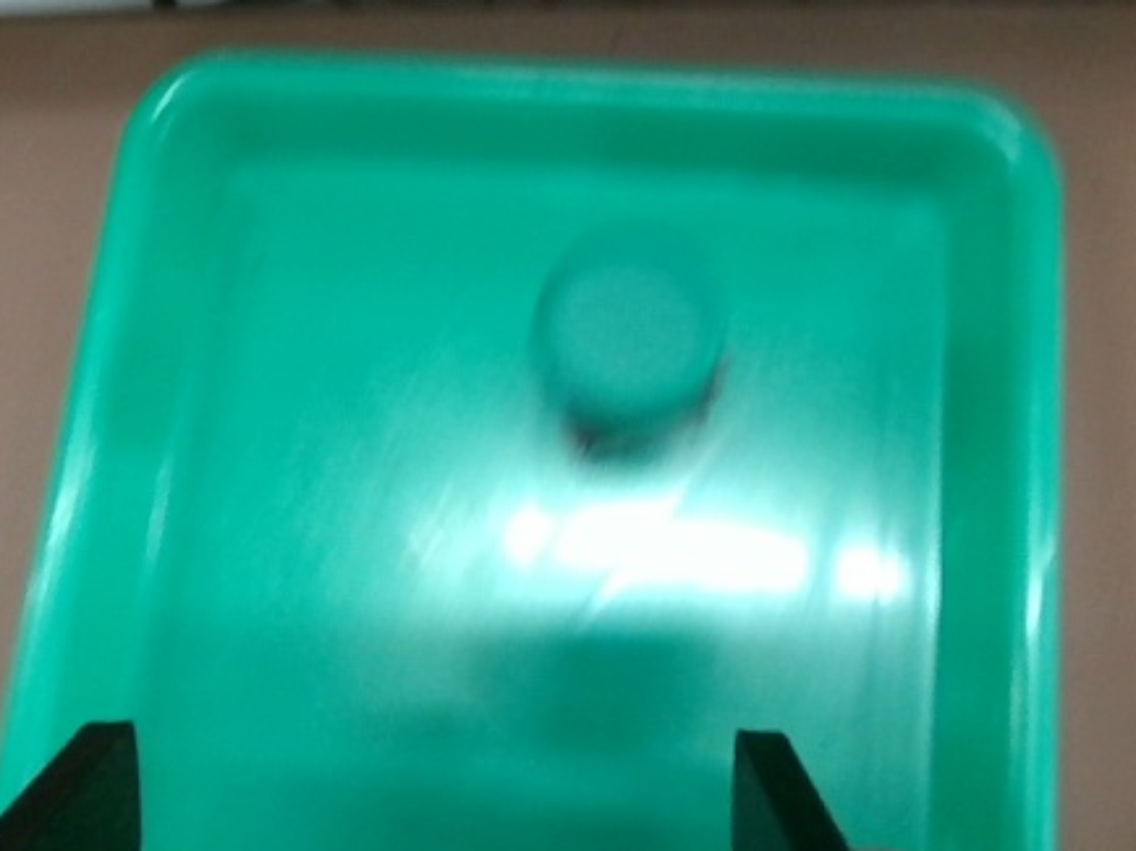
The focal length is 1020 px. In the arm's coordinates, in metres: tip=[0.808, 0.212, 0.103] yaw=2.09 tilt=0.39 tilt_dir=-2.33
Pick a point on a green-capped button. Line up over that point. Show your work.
Green-capped button: pixel (626, 346)
Spot straight below the gripper: (516, 716)
Gap right in the image ≈ 0.033 m
Gap up in the image ≈ 0.077 m
Image right, in the arm's axes = (cos(yaw), sin(yaw)) = (cos(2.09), sin(2.09)) = (-0.496, 0.868)
Image up, in the arm's axes = (-sin(yaw), cos(yaw)) = (-0.868, -0.496)
Move = gap right × image right + gap up × image up = 0.033 × (-0.496, 0.868) + 0.077 × (-0.868, -0.496) = (-0.083, -0.010) m
Target = tip + move = (0.808, 0.212) + (-0.083, -0.010) = (0.725, 0.202) m
Length of the move = √((-0.083)² + (-0.010)²) = 0.084 m
Already lined up (within 0.02 m)? 0.084 ≥ 0.02, so no
